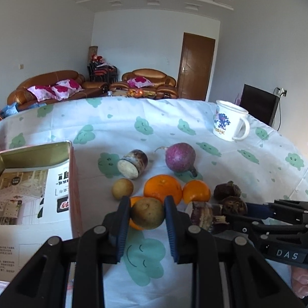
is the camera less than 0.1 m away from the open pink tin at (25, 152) no
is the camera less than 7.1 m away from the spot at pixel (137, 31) yes
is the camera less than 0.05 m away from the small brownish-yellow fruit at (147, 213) no
